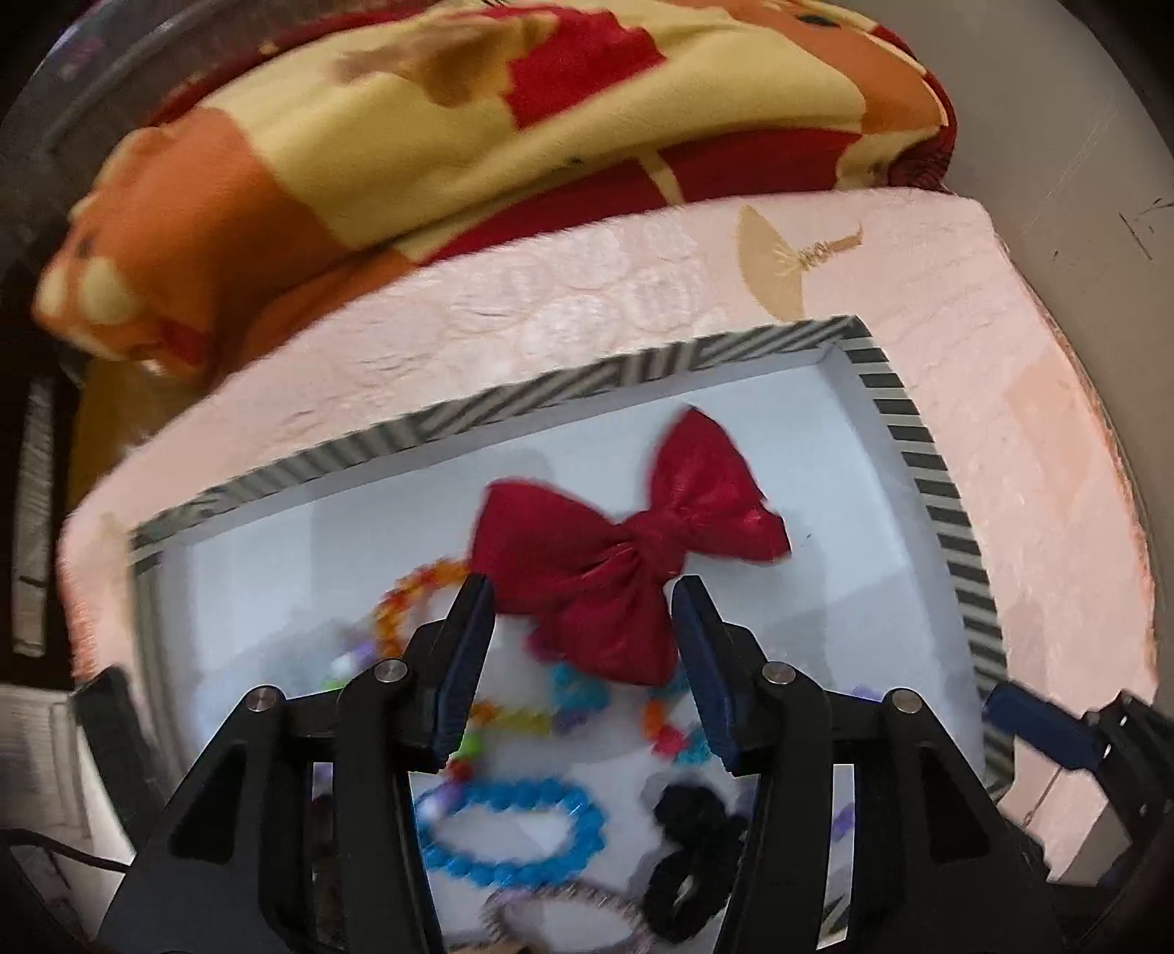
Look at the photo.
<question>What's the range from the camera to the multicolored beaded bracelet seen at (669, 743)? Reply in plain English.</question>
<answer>The image puts the multicolored beaded bracelet seen at (669, 743) at a depth of 13.0 cm.</answer>
